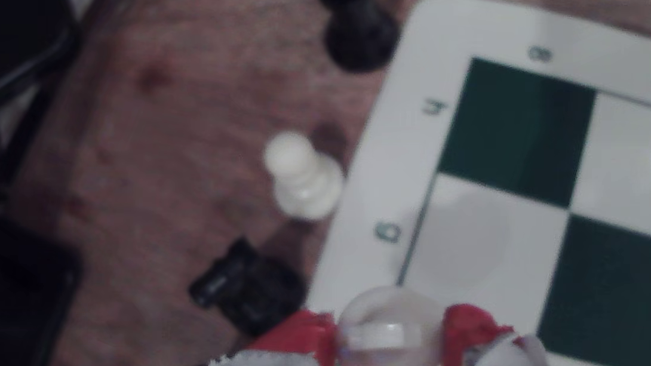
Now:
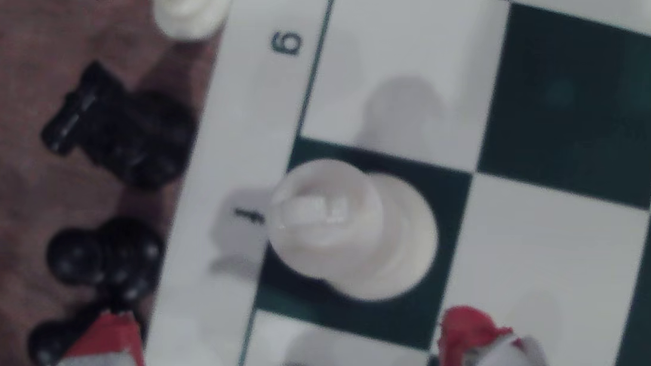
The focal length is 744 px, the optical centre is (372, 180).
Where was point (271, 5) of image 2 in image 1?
[377, 198]
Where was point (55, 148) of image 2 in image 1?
[200, 302]
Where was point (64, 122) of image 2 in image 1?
[210, 281]
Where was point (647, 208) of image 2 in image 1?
out of view
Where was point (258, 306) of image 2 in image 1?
out of view
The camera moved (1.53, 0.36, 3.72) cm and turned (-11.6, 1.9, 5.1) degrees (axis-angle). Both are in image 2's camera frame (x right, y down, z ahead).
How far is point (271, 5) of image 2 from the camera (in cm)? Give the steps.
Same point in image 1: (377, 198)
Lens distortion: too large to triangulate
Estimated depth ~ 15.5 cm
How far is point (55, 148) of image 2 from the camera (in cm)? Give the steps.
Same point in image 1: (200, 302)
Lens distortion: too large to triangulate
Estimated depth ~ 12.1 cm
